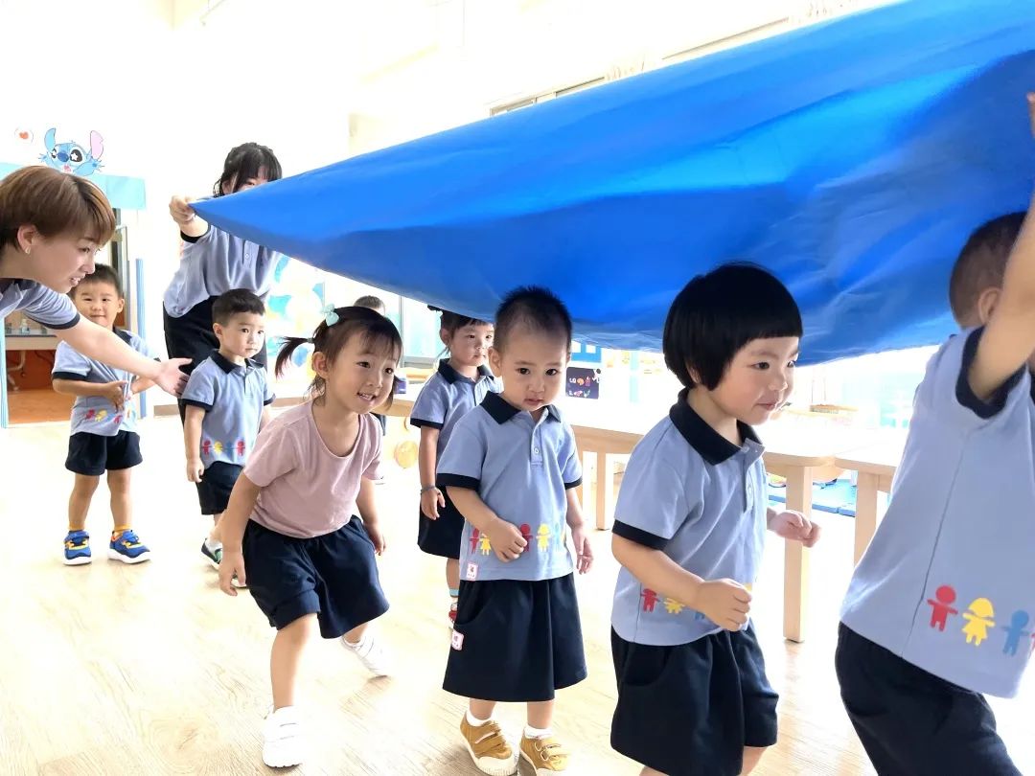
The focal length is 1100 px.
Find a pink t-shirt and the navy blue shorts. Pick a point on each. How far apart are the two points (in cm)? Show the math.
Pink t-shirt: at (310, 474), depth ≈ 202.9 cm
Navy blue shorts: at (516, 641), depth ≈ 187.3 cm
Offset across the image ≈ 46.9 cm
Depth offset = 202.9 - 187.3 = 15.6 cm
Straight-line distance = sqrt(offset across the image^2 + depth offset^2) = sqrt(46.9^2 + 15.6^2) = 49.4 cm
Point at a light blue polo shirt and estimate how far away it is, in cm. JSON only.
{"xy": [687, 519], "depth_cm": 158.0}
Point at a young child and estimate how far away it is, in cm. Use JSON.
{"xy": [315, 513], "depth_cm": 206.6}
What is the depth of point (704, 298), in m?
1.577
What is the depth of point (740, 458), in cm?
160.8
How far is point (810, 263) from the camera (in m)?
1.676
